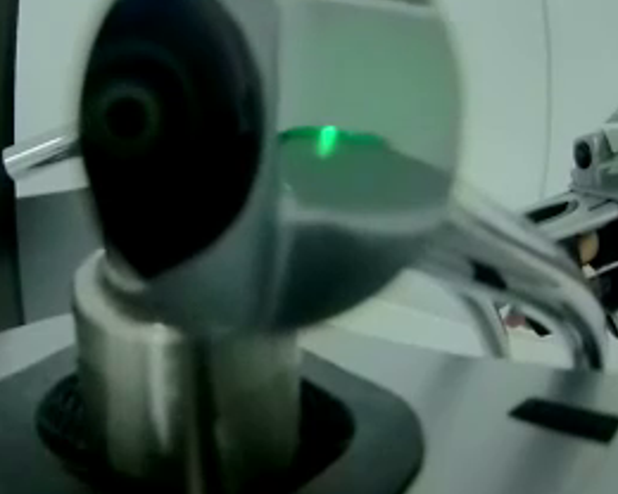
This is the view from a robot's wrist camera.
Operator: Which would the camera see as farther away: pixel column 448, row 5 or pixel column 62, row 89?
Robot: pixel column 448, row 5
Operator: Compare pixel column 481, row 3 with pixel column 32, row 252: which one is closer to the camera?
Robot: pixel column 32, row 252
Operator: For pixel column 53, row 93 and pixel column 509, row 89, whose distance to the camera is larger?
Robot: pixel column 509, row 89
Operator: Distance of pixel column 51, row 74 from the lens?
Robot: 12.9 inches
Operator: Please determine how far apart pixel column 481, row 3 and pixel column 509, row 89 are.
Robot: 6.8 inches
